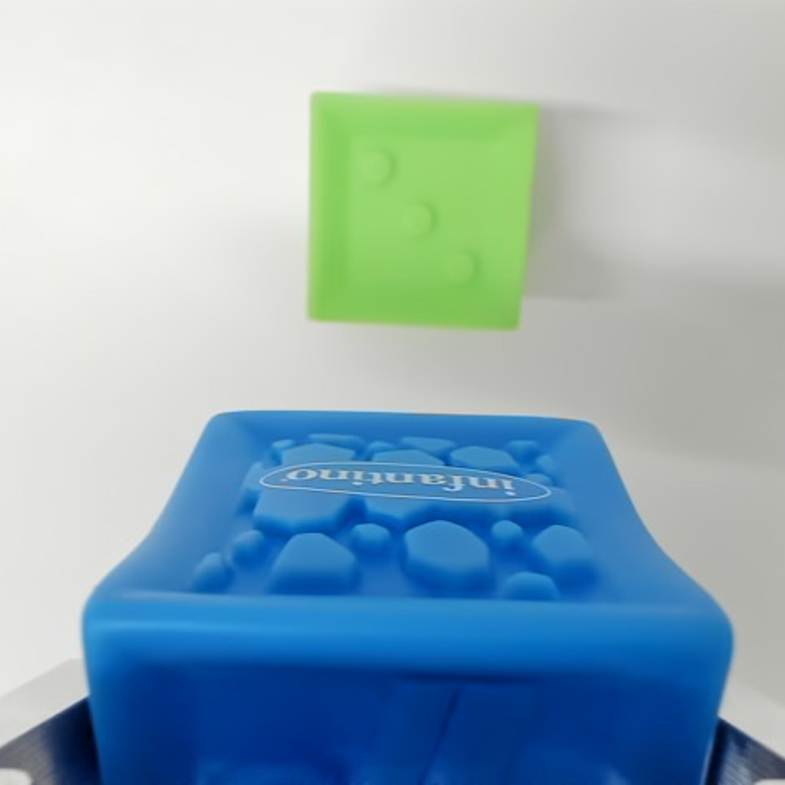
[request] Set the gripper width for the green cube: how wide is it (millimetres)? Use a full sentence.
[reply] Width-wise, the green cube comes in at 54 millimetres.
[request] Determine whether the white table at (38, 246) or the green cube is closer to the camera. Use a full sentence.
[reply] When the white table and the green cube are compared by distance to the camera, the closer is the green cube.
